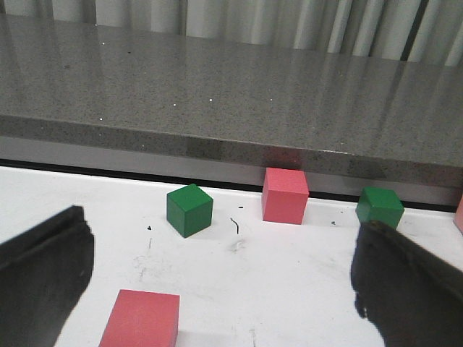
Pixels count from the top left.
Q: how wide the red cube at 285,194 is? Report lengths in inches. Answer in a sentence.
A: To grasp the red cube at 285,194, the gripper must open about 2.6 inches.
Q: Tell me the distance from the viewpoint to the red cube at 285,194. Report lengths in inches. Answer in a sentence.
A: From the viewpoint of this photo, the red cube at 285,194 is 20.0 inches away.
